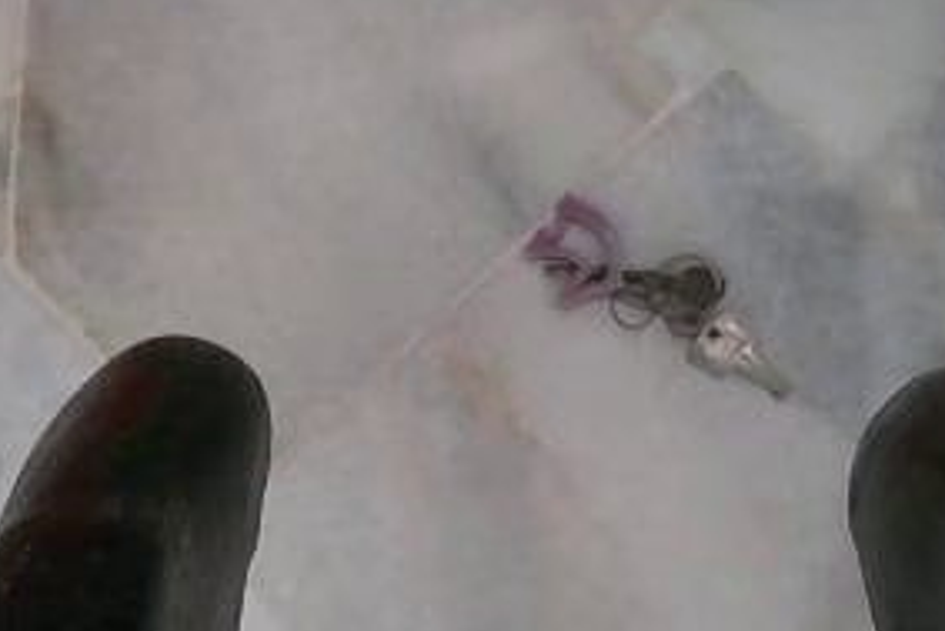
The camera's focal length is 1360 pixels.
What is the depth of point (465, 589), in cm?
67.3
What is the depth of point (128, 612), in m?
0.068
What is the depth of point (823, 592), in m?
0.674
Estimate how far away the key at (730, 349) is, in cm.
68.7
